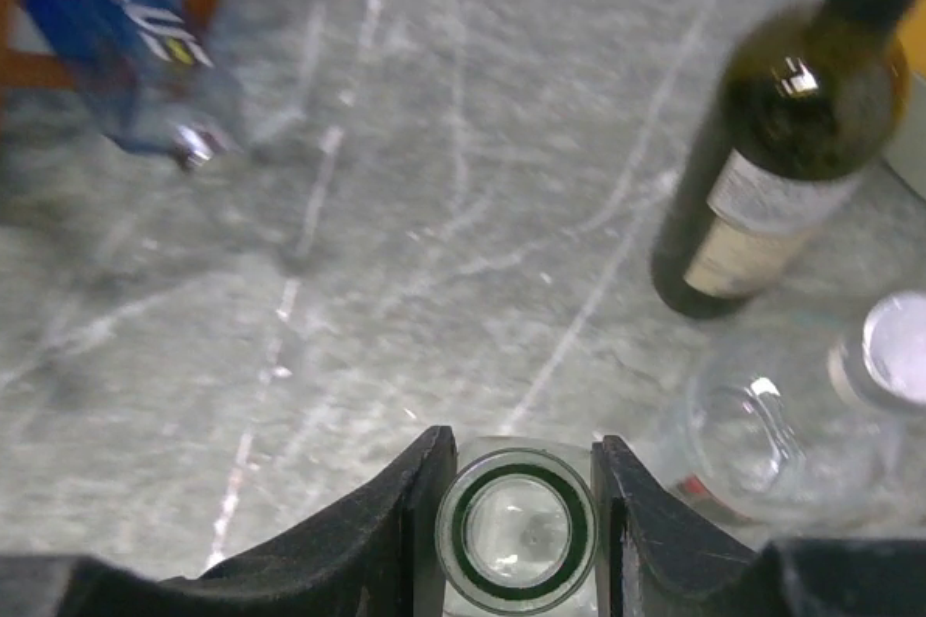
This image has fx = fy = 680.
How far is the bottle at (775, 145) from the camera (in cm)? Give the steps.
Real size: about 6.7 cm
Edge pixels: (707, 115), (857, 181)
Apparent size = sqrt((857 - 707)^2 + (181 - 115)^2) = 164 px
Depth = focal length * real size / apparent size = 680 * 6.7 / 164 = 27.8 cm
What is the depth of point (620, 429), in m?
0.42
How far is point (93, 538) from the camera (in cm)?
39.5
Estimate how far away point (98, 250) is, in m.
0.44
